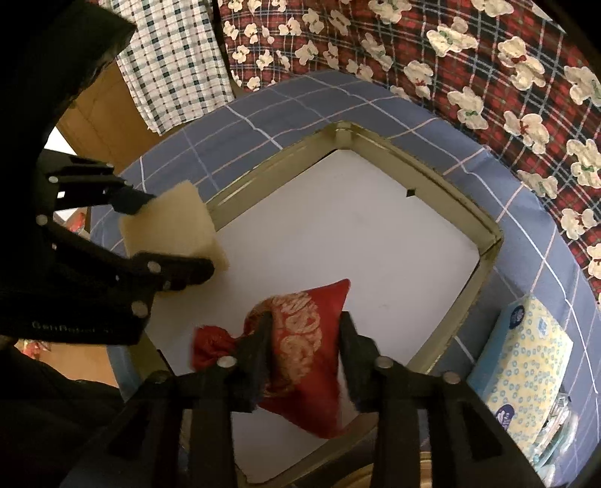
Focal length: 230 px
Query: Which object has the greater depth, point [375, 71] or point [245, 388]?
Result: The farther one is point [375, 71].
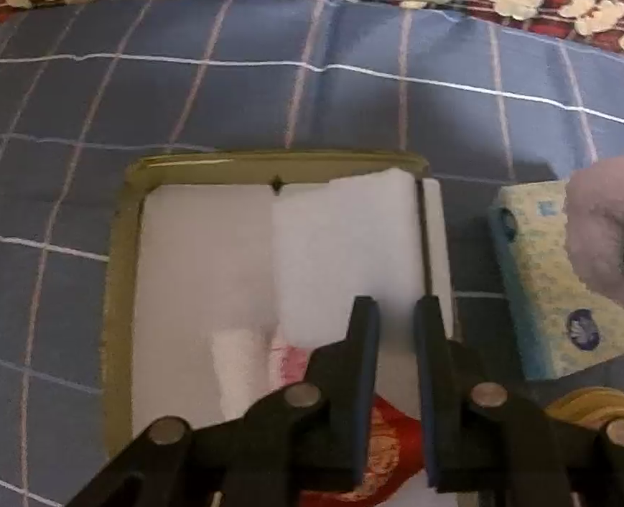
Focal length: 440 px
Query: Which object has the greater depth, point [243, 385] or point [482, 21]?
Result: The farther one is point [482, 21].
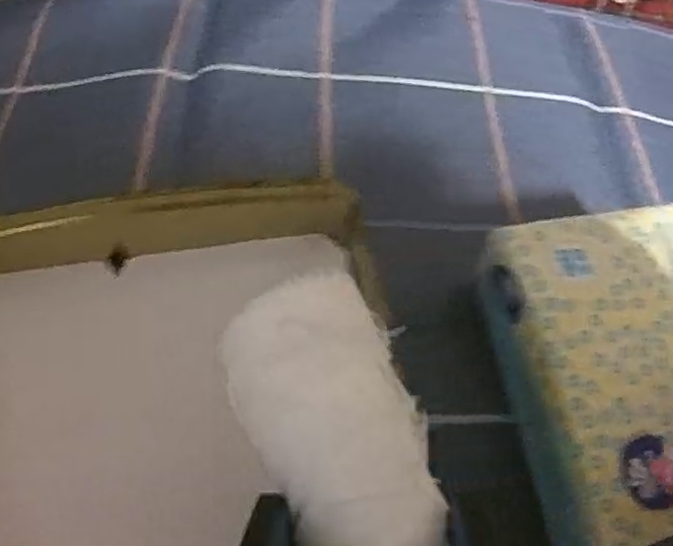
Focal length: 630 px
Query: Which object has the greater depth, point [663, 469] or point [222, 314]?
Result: The farther one is point [222, 314].
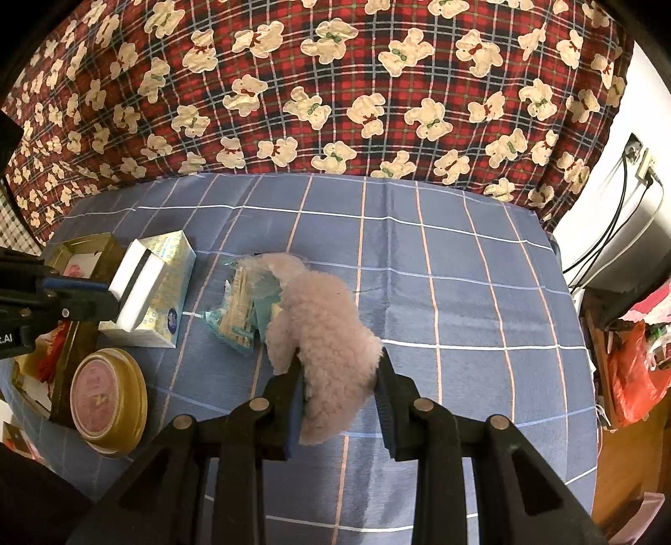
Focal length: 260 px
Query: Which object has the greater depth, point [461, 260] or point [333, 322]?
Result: The farther one is point [461, 260].
